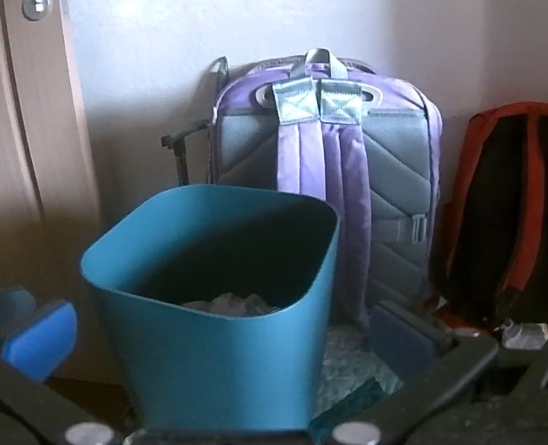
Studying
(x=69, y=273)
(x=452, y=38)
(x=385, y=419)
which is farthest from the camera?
(x=69, y=273)

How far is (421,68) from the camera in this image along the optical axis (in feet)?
2.169

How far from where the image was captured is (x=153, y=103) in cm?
81.2

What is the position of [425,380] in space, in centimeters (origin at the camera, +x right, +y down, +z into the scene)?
(2.8, 2.9, 7.5)

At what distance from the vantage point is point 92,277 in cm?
40.2

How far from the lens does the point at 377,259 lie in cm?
62.2

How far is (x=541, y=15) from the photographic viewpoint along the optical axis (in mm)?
558

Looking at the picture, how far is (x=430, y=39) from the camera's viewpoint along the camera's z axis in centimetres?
63.5

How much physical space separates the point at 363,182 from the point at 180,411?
1.089 feet

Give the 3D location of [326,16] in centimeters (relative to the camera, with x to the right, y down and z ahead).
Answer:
(8.8, -32.5, 66.3)

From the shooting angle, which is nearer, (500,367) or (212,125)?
(500,367)

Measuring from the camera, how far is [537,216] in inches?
23.71

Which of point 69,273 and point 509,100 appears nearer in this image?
point 509,100

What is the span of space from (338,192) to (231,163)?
14.6 centimetres

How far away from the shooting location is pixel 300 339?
0.371 m

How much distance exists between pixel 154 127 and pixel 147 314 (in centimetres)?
56.7

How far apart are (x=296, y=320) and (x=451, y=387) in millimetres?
282

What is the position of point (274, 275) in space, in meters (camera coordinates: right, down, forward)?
(0.001, 0.066, 0.562)

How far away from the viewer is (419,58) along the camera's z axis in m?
0.654

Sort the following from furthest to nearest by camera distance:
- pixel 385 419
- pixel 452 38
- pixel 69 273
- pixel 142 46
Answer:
pixel 69 273, pixel 142 46, pixel 452 38, pixel 385 419

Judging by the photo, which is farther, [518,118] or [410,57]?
[410,57]

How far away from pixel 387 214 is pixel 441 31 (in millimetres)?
305

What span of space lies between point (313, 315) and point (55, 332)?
286 mm
